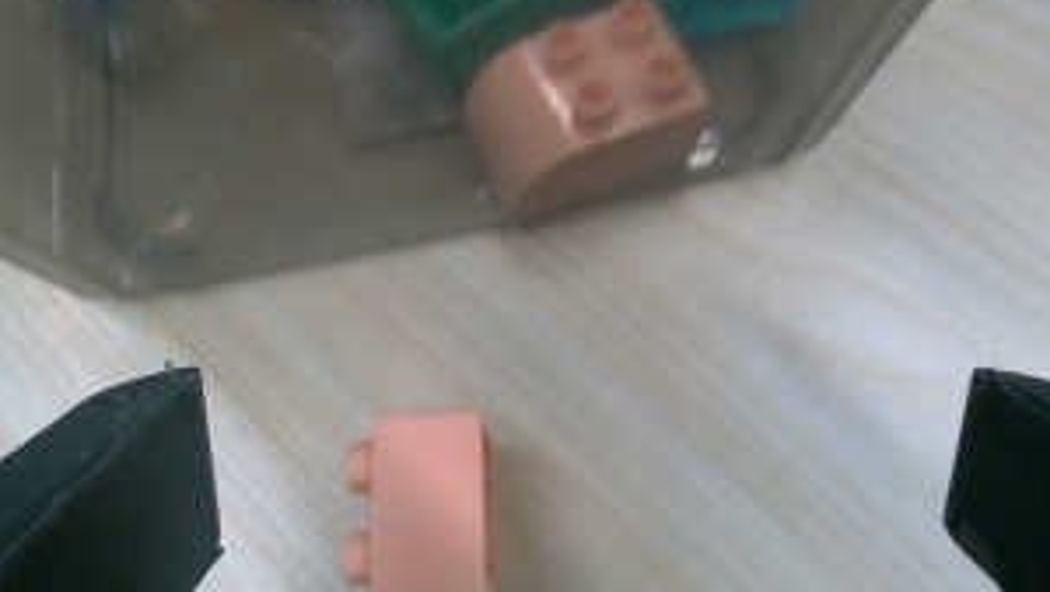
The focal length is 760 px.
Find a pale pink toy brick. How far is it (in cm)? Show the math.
Location: (568, 82)
Edges: (479, 146), (692, 67)
Size in pixels = √((692 - 479)² + (146 - 67)²) = 227 px
Actual size ≈ 4.1 cm
Distance = focal length × actual size / size in pixels = 760 × 4.1 / 227 = 13.7 cm
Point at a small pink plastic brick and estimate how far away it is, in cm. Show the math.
Location: (418, 558)
Edges: (372, 507), (491, 507)
Size in pixels = 491 - 372 = 119 px
Actual size ≈ 2.0 cm
Distance = focal length × actual size / size in pixels = 760 × 2.0 / 119 = 12.8 cm
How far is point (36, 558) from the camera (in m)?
0.058
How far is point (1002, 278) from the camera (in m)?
0.172
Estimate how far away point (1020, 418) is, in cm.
7.8
